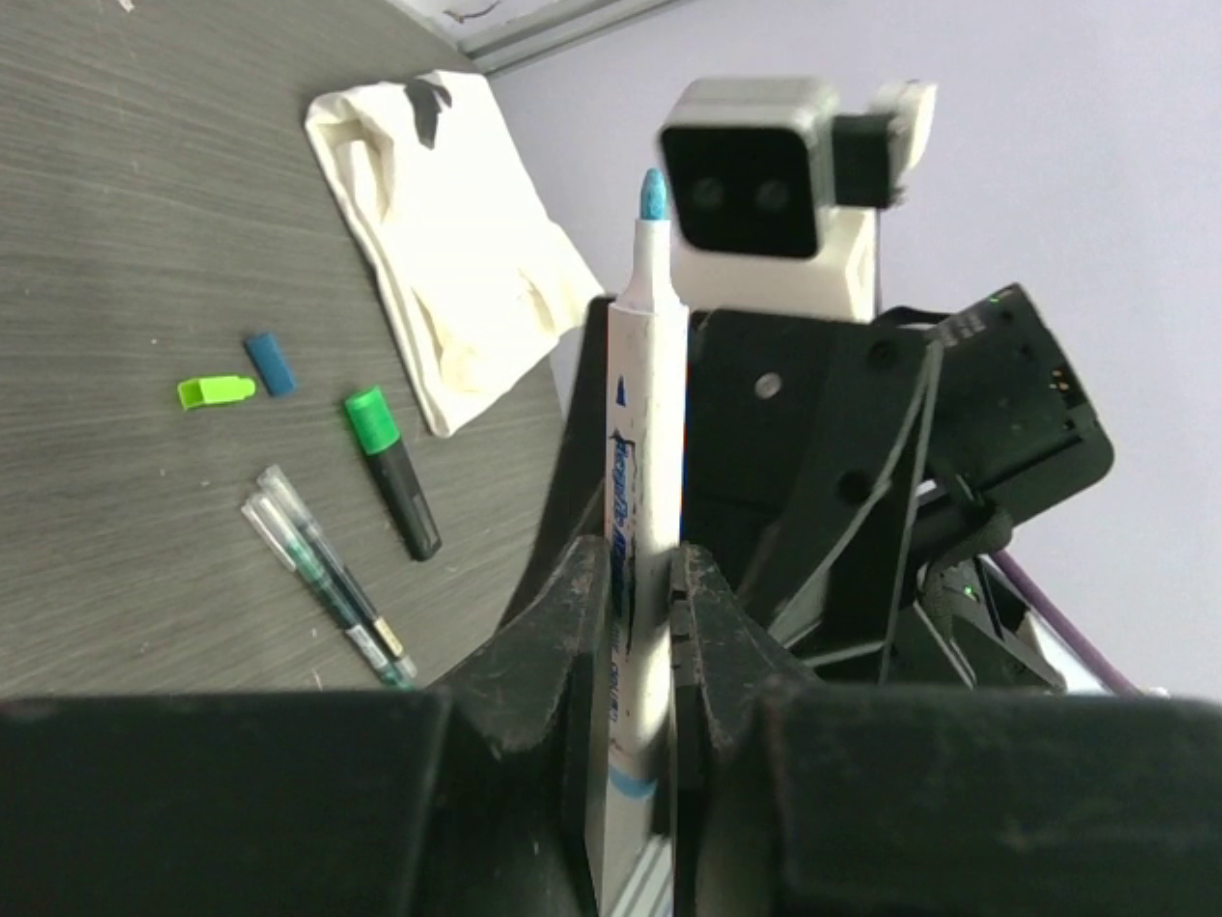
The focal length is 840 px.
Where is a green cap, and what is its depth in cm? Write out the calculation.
Pixel: (367, 406)
Opposite edges: (361, 392), (384, 449)
Apparent span = sqrt((384 - 361)^2 + (449 - 392)^2) = 61 px
Physical span: about 3.4 cm
Depth = focal length * physical span / apparent span = 840 * 3.4 / 61 = 46.8 cm
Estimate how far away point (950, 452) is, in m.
0.266
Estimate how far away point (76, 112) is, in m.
0.341
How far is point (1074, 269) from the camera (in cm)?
66.4
